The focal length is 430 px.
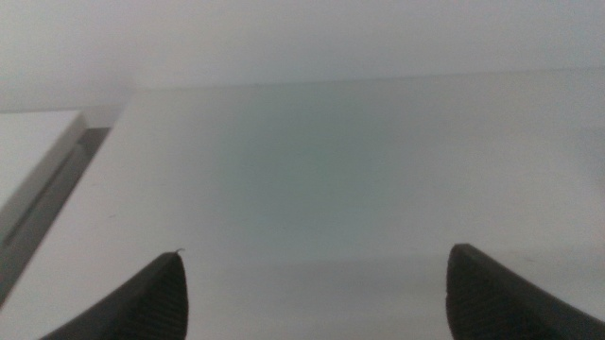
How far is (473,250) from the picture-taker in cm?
10.9

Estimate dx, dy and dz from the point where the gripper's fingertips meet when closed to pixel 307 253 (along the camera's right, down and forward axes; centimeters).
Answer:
(-0.3, 3.7, 22.6)

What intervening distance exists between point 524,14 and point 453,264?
1.875ft

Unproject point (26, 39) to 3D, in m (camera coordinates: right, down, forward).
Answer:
(-0.371, -0.176, 0.567)

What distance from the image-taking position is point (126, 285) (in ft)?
0.313

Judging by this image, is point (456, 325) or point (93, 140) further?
point (93, 140)

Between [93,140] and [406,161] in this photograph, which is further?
[93,140]

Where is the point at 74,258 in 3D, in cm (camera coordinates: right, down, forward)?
(-19.1, 7.1, 35.2)

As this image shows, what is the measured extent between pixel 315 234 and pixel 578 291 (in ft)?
0.642

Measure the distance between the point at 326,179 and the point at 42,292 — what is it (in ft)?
0.836

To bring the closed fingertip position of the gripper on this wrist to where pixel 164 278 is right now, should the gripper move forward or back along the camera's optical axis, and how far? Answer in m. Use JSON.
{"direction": "back", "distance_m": 0.018}

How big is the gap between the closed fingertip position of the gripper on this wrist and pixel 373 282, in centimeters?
21.1

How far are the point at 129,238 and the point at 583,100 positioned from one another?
54.7 cm

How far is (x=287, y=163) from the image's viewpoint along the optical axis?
44.9 cm

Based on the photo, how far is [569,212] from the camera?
1.202 ft

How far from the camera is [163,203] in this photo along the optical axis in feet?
1.328

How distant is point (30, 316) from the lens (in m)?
0.308

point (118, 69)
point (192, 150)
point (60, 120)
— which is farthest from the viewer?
point (118, 69)

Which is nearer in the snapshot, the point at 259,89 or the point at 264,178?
the point at 264,178

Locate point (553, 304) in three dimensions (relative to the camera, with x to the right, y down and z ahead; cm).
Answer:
(4.8, 2.6, 8.4)

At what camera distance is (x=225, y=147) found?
0.481 m

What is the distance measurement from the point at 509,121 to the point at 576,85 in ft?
0.505

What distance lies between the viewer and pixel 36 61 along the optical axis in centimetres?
58.5

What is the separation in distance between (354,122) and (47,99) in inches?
17.45

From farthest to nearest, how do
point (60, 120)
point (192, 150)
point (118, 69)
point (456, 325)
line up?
point (118, 69) → point (60, 120) → point (192, 150) → point (456, 325)

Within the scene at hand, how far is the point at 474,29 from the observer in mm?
580

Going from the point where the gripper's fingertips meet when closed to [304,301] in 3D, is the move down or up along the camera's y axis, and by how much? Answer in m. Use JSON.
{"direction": "down", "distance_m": 0.064}
